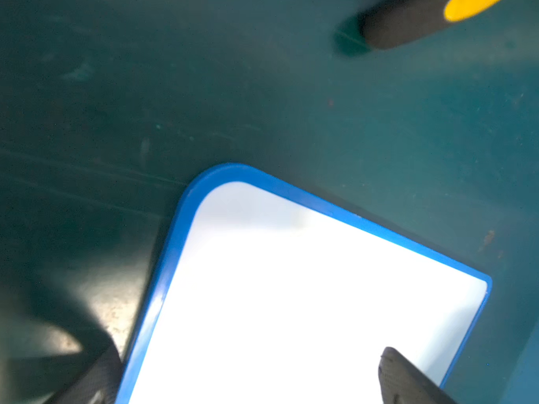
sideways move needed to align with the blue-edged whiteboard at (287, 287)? 18 millimeters right
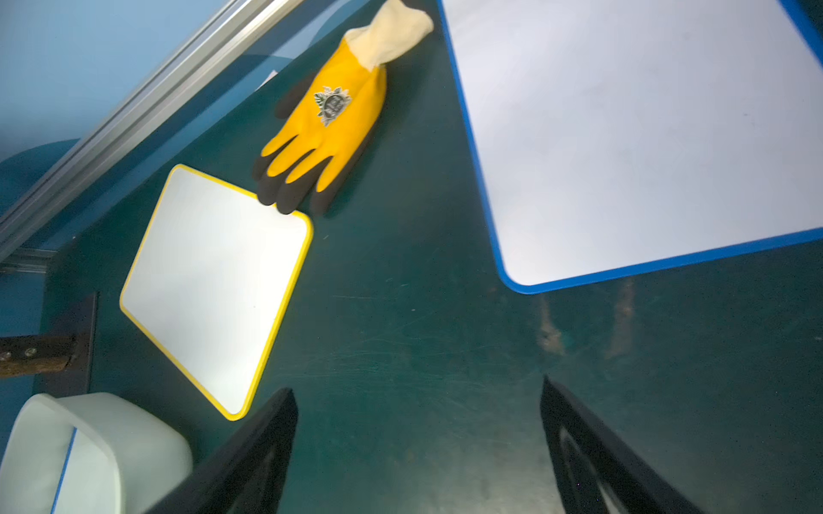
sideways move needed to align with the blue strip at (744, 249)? 204 millimeters right
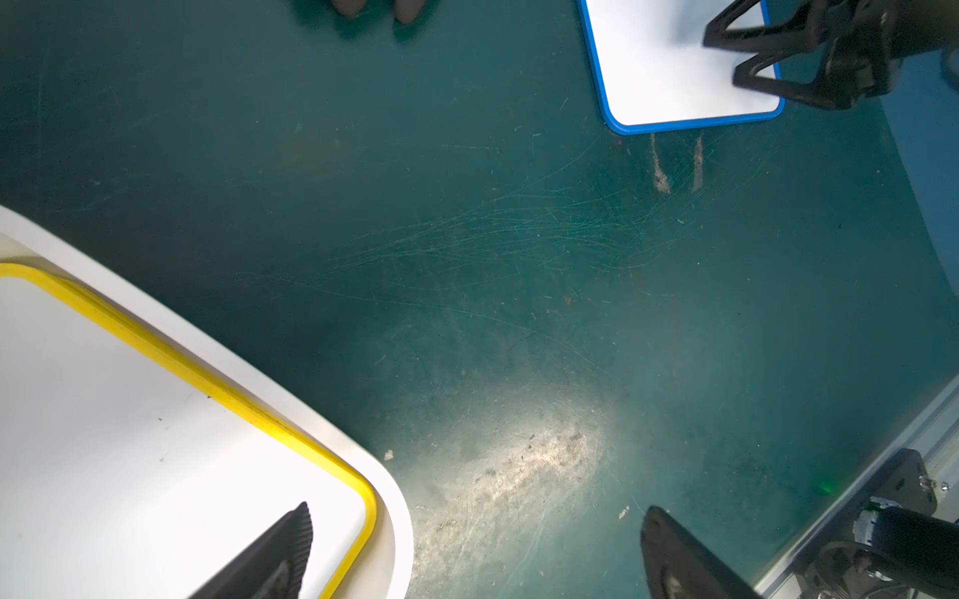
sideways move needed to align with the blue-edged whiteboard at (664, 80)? 164 millimeters right
